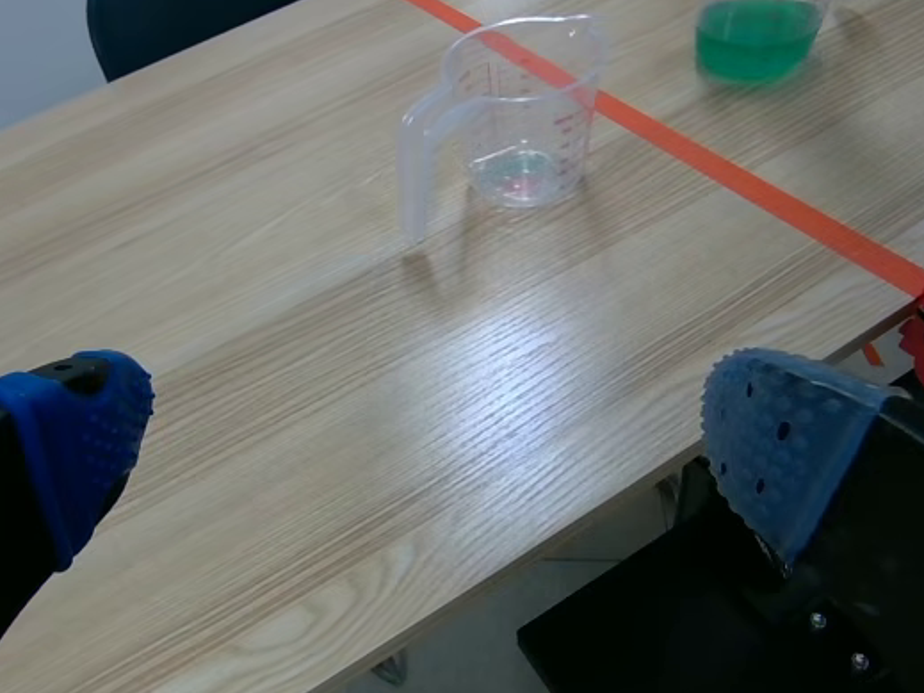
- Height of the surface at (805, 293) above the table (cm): 0.0
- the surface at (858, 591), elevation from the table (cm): 21.0
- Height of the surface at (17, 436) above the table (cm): 23.3
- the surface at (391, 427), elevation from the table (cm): 0.0
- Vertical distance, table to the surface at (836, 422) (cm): 22.1
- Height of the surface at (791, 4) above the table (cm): 5.1
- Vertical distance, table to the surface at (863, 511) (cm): 21.6
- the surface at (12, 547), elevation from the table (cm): 22.4
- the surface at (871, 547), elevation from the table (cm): 21.4
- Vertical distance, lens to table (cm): 29.5
